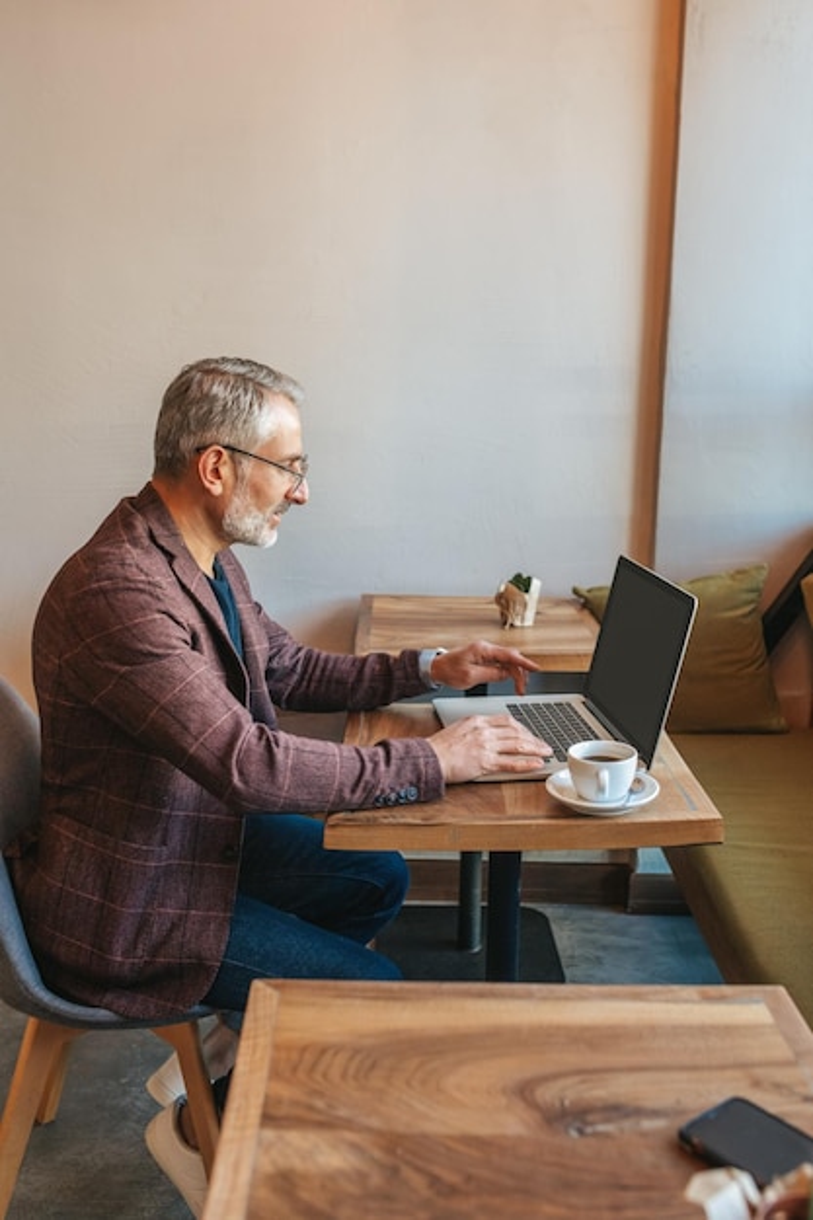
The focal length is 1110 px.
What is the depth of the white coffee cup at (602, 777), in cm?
140.7
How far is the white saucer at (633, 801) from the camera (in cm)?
144.9
